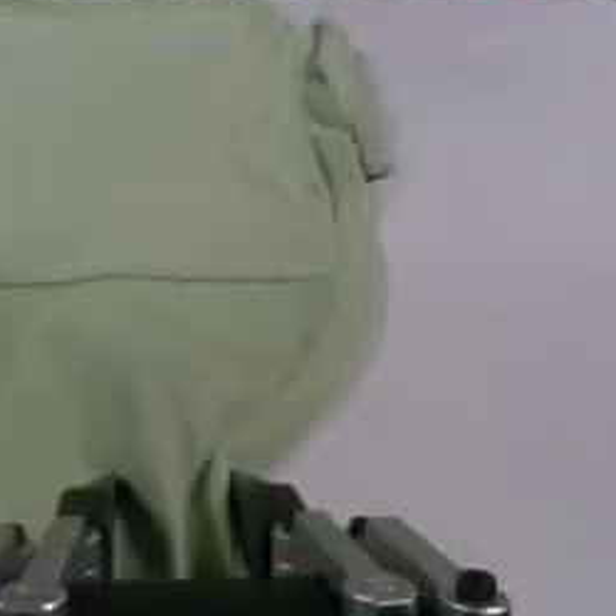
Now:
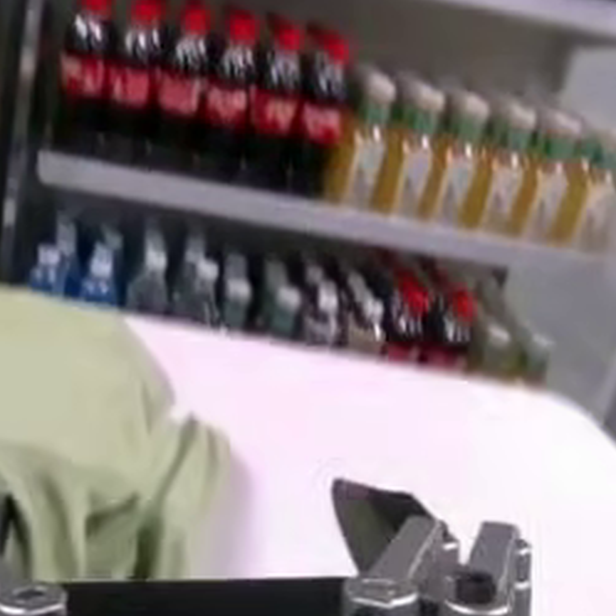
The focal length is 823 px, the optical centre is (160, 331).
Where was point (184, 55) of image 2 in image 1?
out of view
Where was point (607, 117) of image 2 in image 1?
out of view
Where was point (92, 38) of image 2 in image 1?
out of view
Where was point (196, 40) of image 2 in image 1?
out of view
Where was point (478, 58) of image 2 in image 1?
out of view
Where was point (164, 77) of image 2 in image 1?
out of view
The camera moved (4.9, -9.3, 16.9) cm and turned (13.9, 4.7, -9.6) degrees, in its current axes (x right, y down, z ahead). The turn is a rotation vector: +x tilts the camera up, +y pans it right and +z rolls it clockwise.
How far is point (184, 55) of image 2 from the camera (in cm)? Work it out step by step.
Match in image 1: out of view, so can't triangulate
Depth by eye ≈ 118.7 cm
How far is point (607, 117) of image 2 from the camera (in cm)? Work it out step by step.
Match in image 1: out of view, so can't triangulate
Depth by eye ≈ 133.4 cm
